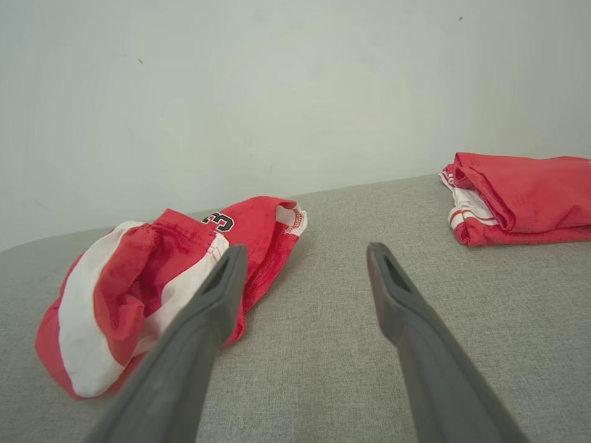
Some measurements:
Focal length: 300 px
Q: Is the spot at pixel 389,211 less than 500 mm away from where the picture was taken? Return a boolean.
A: True
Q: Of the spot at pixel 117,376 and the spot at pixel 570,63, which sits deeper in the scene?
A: The spot at pixel 570,63.
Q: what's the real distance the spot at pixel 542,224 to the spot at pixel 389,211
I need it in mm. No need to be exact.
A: 149 mm.
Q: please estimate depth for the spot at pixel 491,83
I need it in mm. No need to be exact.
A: 531 mm.
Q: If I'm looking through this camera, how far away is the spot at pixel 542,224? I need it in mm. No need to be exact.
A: 238 mm.
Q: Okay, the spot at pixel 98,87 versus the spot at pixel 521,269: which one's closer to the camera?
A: The spot at pixel 521,269.
